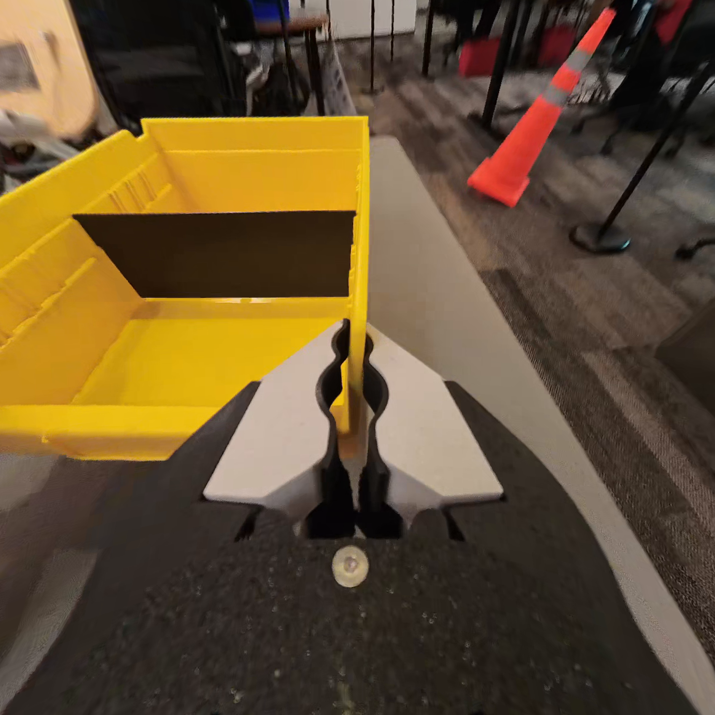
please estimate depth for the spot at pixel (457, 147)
2186 millimetres
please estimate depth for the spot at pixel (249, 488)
66 millimetres
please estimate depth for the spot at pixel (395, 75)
3509 millimetres
